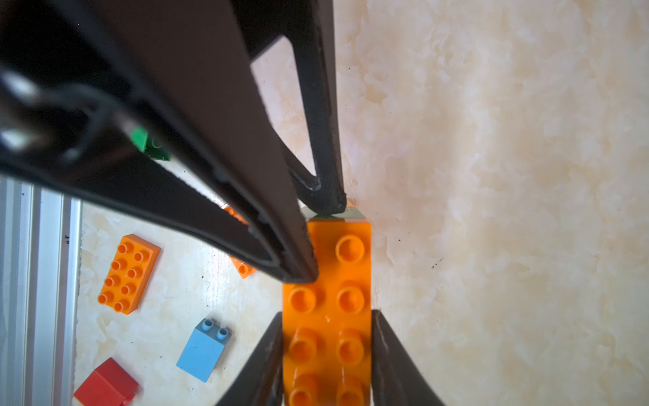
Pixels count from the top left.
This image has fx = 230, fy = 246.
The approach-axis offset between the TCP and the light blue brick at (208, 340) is 0.068 metres.
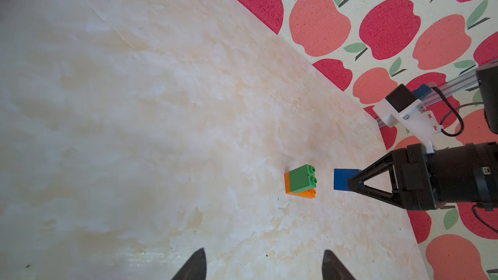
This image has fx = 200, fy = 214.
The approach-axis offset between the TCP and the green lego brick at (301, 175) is 0.183 metres.
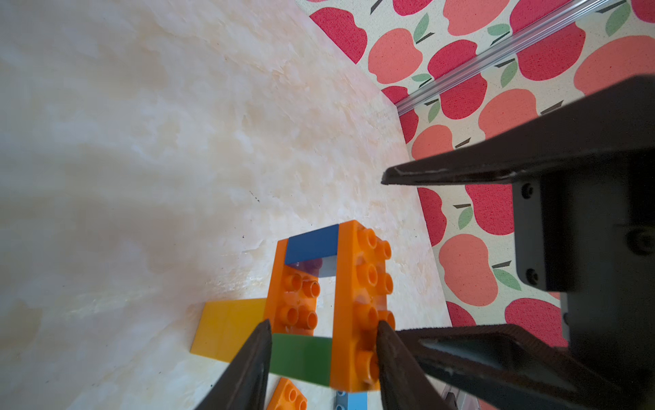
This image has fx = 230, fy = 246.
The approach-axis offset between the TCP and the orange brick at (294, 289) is 0.019 metres.
